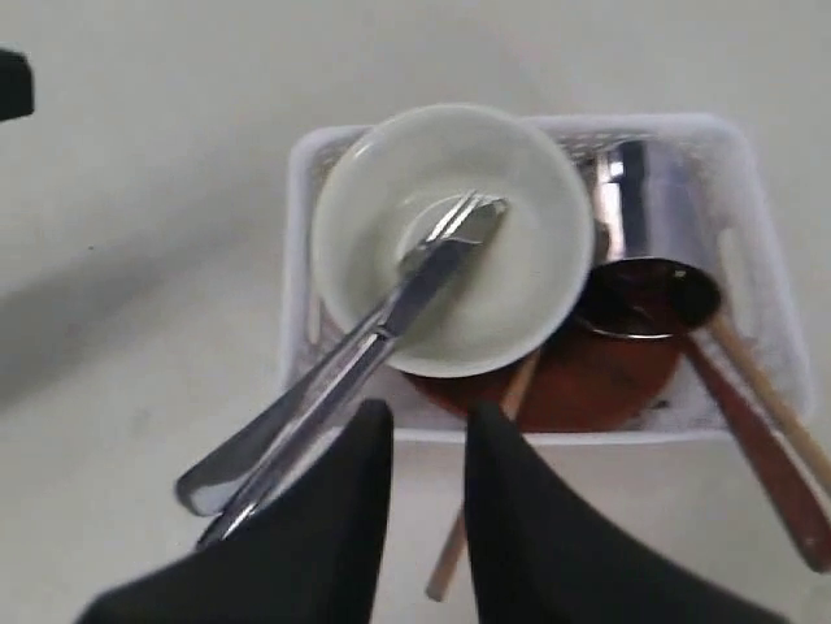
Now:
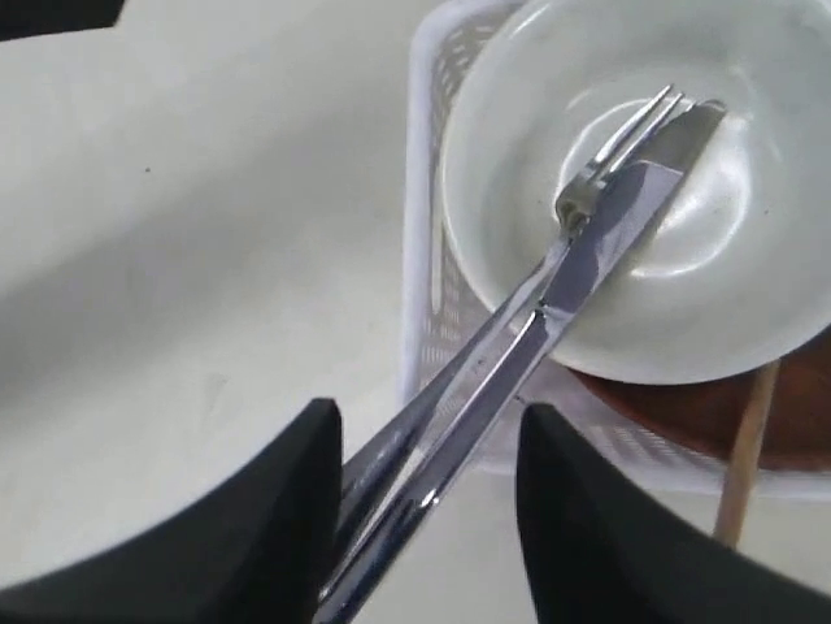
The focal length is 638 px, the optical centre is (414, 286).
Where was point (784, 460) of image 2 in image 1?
[533, 427]
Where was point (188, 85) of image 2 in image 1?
[127, 183]
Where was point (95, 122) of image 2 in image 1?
[45, 211]
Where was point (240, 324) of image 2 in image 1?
[158, 369]
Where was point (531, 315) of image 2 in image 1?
[375, 335]
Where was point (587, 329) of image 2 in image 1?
[415, 347]
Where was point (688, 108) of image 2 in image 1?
[486, 203]
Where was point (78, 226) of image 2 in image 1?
[23, 293]
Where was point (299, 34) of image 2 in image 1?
[219, 148]
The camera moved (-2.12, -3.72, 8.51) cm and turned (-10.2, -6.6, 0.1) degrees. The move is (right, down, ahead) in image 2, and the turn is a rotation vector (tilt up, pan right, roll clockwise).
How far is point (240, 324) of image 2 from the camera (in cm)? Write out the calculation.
In image 1: (158, 369)
Lens distortion: small
Without the rotation = (158, 369) rotated by (10.2, 6.6, -0.1) degrees = (242, 254)
Shift in y = 254 − 324 = -70 px
Pixels from centre = 254 − 286 = -32 px
Depth = (focal length × move down − pixels from centre × move ahead) / shift = (638 × (-3.72) − (-32) × 8.51) / (-70) = (-2373.36 − (-272.32)) / (-70) = -2101.04 / (-70) = 30.0 cm
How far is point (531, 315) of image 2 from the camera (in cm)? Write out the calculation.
In image 1: (375, 335)
Lens distortion: small
Without the rotation = (375, 335) rotated by (10.2, 6.6, -0.1) degrees = (449, 221)
Shift in y = 221 − 315 = -94 px
Pixels from centre = 221 − 286 = -65 px
Depth = (focal length × move down − pixels from centre × move ahead) / shift = (638 × (-3.72) − (-65) × 8.51) / (-94) = (-2373.36 − (-553.15)) / (-94) = -1820.21 / (-94) = 19.4 cm
